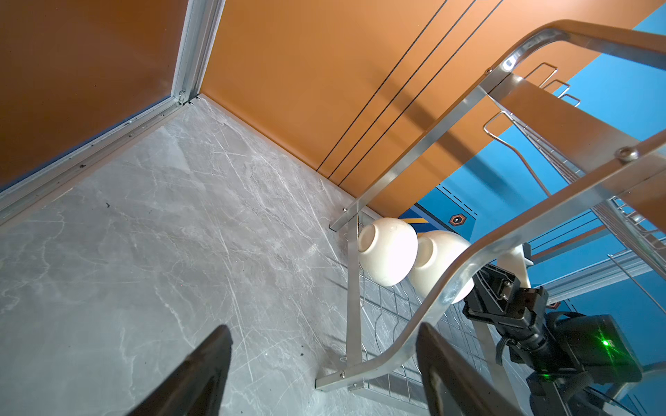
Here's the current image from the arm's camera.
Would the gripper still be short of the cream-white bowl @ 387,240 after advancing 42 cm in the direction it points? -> no
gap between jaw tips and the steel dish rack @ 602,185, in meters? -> 0.197
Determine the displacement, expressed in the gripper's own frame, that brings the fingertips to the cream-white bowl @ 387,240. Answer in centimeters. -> 9.9 right, then 12.9 down, then 24.8 forward
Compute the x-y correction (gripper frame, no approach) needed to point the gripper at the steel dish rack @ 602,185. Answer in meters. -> 0.179 right, then 0.030 up
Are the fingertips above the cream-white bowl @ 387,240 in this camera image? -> no
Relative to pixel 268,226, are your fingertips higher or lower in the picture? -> lower
